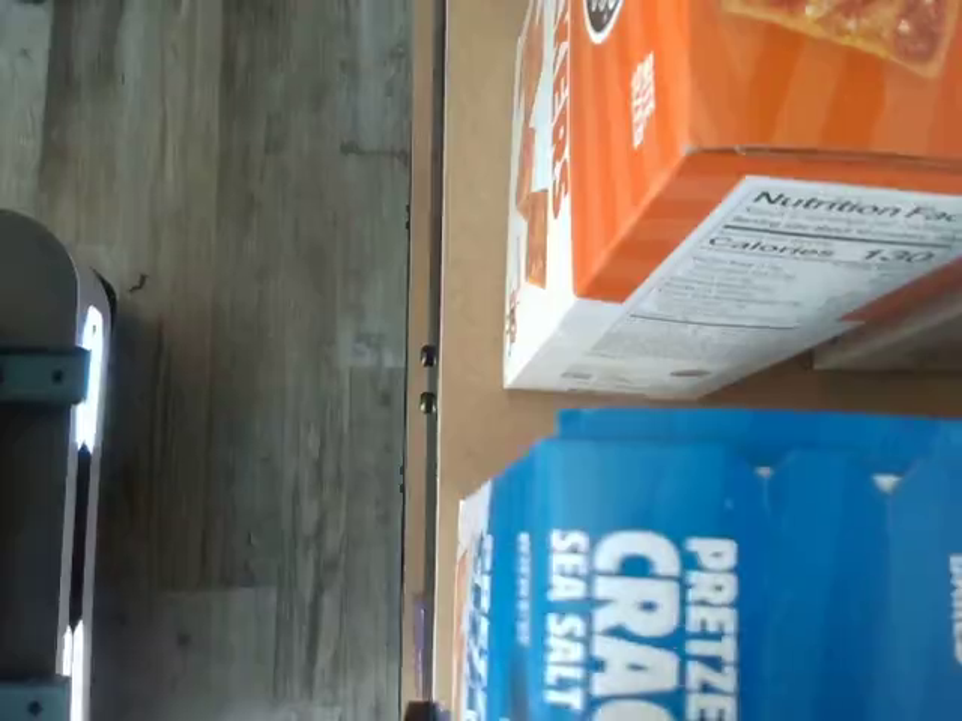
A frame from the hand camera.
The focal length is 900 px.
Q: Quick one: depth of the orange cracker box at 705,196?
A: 5.6 inches
